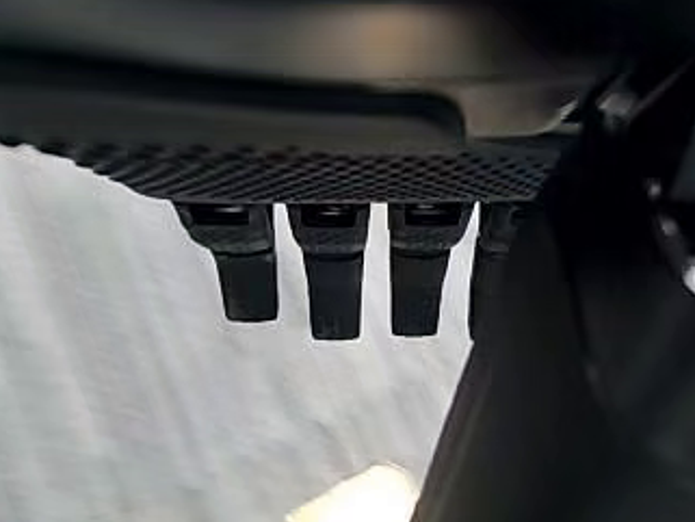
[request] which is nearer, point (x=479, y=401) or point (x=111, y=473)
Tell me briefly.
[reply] Between point (x=479, y=401) and point (x=111, y=473), the lens is nearest to point (x=479, y=401).
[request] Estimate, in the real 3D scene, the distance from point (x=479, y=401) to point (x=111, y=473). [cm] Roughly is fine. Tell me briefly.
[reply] The distance from point (x=479, y=401) to point (x=111, y=473) is 66 cm.
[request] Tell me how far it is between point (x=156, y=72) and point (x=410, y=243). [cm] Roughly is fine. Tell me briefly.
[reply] Between point (x=156, y=72) and point (x=410, y=243), the distance is 9 cm.
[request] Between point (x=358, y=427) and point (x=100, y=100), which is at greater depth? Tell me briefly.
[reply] Comparing point (x=100, y=100) and point (x=358, y=427), the more distant object is point (x=358, y=427).
